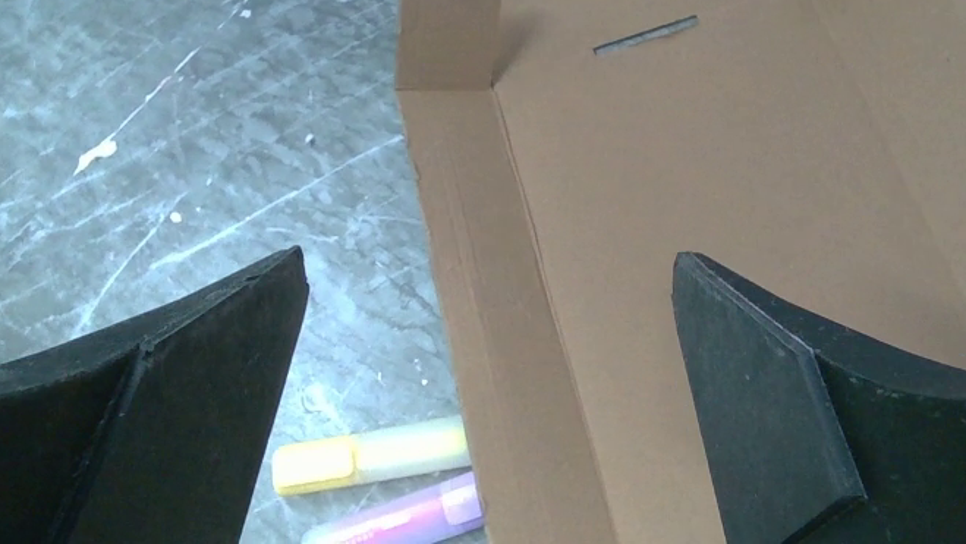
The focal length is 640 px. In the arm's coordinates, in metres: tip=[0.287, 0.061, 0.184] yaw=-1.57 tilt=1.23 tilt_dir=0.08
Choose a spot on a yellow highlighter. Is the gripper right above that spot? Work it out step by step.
Yellow highlighter: at (412, 449)
Going straight down, the gripper lands at: (574, 348)
Gap right in the picture ≈ -0.077 m
Gap up in the picture ≈ -0.047 m
Picture right, in the arm's axes = (cos(yaw), sin(yaw)) = (cos(-1.57), sin(-1.57)) = (0.001, -1.000)
Picture up, in the arm's axes = (-sin(yaw), cos(yaw)) = (1.000, 0.001)
Move = gap right × picture right + gap up × picture up = -0.077 × (0.001, -1.000) + (-0.047) × (1.000, 0.001) = (-0.047, 0.077) m
Target = tip + move = (0.287, 0.061) + (-0.047, 0.077) = (0.240, 0.138) m
Length of the move = √((-0.047)² + 0.077²) = 0.090 m
Lined up (within 0.02 m)? 0.090 ≥ 0.02, so no
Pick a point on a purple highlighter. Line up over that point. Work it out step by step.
Purple highlighter: at (430, 515)
Going straight down, the gripper lands at: (574, 348)
Gap right in the picture ≈ -0.066 m
Gap up in the picture ≈ -0.075 m
Picture right, in the arm's axes = (cos(yaw), sin(yaw)) = (cos(-1.57), sin(-1.57)) = (0.001, -1.000)
Picture up, in the arm's axes = (-sin(yaw), cos(yaw)) = (1.000, 0.001)
Move = gap right × picture right + gap up × picture up = -0.066 × (0.001, -1.000) + (-0.075) × (1.000, 0.001) = (-0.075, 0.066) m
Target = tip + move = (0.287, 0.061) + (-0.075, 0.066) = (0.212, 0.127) m
Length of the move = √((-0.075)² + 0.066²) = 0.100 m
Lined up before moving (within 0.02 m)? 0.100 ≥ 0.02, so no
